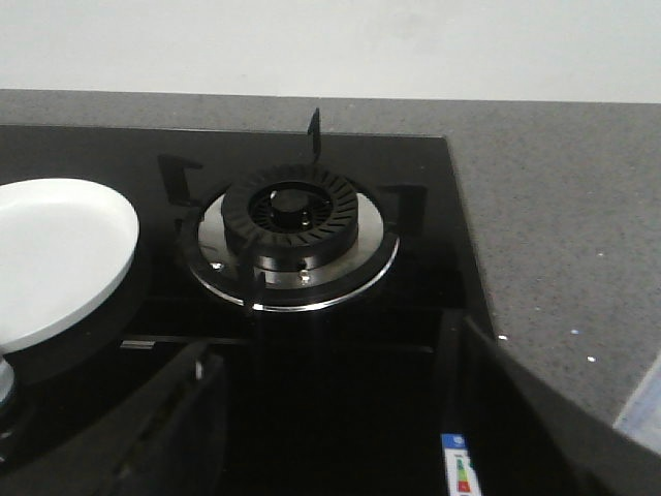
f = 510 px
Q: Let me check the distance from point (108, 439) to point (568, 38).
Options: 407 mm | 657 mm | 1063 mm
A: 657 mm
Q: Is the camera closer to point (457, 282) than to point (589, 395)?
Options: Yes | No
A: No
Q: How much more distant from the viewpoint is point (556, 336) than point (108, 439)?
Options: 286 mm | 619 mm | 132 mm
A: 286 mm
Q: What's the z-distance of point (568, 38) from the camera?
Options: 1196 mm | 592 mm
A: 592 mm
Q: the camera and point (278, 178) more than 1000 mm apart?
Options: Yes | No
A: No
